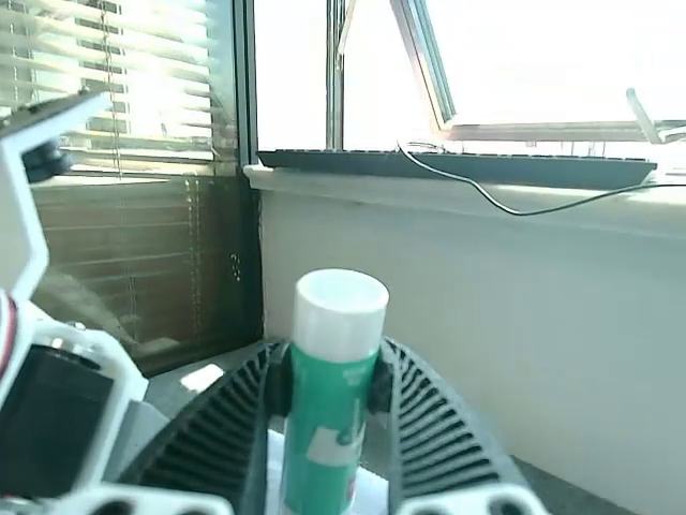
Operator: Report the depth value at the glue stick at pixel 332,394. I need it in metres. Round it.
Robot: 0.11 m
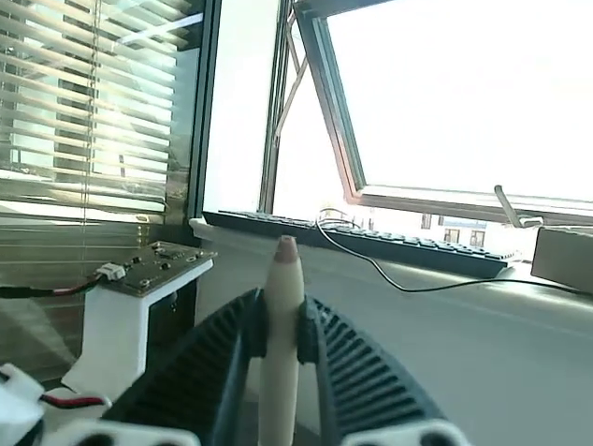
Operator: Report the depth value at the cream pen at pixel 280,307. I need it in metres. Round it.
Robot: 0.12 m
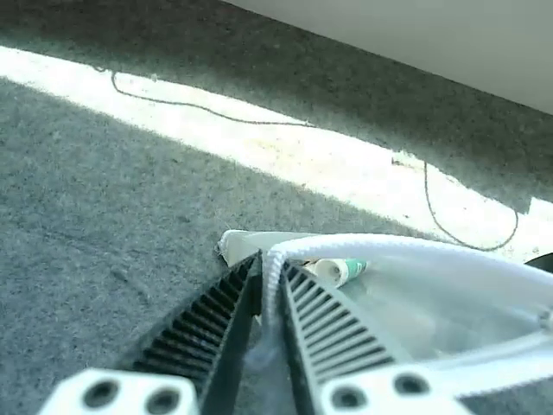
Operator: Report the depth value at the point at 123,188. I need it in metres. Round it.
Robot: 0.32 m
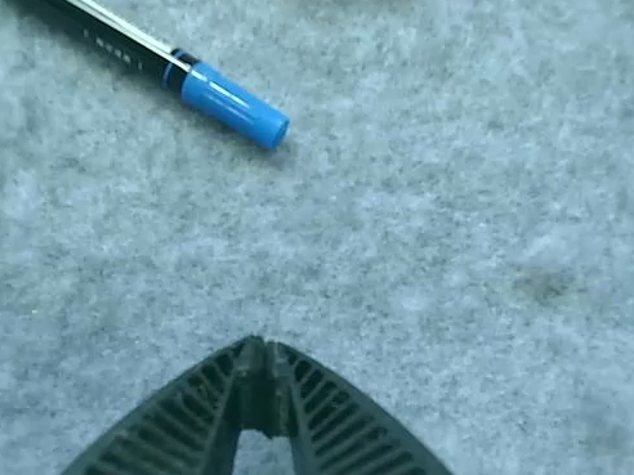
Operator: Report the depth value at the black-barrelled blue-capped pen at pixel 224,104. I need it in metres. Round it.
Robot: 0.13 m
